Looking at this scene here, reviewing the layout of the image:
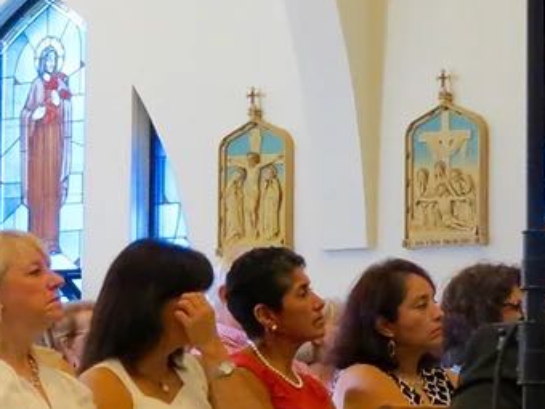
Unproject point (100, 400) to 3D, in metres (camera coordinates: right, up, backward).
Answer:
(-0.45, -0.52, -5.32)

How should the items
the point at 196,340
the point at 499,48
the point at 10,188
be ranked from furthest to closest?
1. the point at 10,188
2. the point at 499,48
3. the point at 196,340

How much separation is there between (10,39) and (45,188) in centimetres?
126

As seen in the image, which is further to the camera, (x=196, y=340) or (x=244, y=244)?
(x=244, y=244)

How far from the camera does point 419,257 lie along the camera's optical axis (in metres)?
13.5

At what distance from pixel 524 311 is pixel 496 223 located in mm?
9424

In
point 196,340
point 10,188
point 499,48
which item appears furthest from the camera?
point 10,188

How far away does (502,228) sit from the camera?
13221 mm

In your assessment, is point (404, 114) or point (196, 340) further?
point (404, 114)

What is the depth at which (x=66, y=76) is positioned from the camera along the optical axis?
15704 mm

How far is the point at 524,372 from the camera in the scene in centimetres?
381

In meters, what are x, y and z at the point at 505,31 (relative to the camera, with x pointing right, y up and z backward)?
(1.55, 1.16, -13.25)

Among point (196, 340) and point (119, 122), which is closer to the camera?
point (196, 340)

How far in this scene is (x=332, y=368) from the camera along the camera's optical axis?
6404 mm

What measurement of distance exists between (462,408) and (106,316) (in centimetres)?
114

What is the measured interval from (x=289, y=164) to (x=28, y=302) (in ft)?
30.3

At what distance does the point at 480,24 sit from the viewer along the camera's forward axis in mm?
13382

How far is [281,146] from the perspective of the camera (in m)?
14.1

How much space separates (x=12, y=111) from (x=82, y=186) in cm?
109

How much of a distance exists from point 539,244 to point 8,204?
12.4m

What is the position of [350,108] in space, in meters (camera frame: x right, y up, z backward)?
(0.53, 0.66, -13.68)

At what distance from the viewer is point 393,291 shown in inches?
239

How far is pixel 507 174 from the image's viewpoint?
13.2 meters
